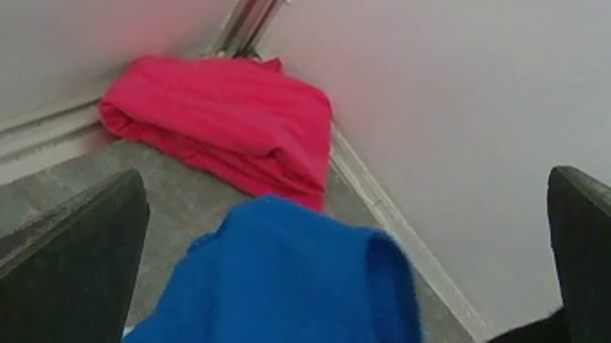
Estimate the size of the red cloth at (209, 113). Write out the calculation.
Physical span ≈ 21.1 cm
Edges: (108, 90), (330, 142)
Apparent span = √((330 − 108)² + (142 − 90)²) = 228 px
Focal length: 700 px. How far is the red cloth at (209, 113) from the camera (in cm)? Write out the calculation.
Distance from the camera = focal length × physical span / apparent span = 700 × 21.1 / 228 = 64.8 cm
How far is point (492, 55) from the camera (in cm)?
59.8
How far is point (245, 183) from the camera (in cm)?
62.3
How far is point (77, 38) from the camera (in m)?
0.588
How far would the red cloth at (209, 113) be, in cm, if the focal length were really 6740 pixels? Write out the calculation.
Distance from the camera = focal length × physical span / apparent span = 6740 × 21.1 / 228 = 623.7 cm
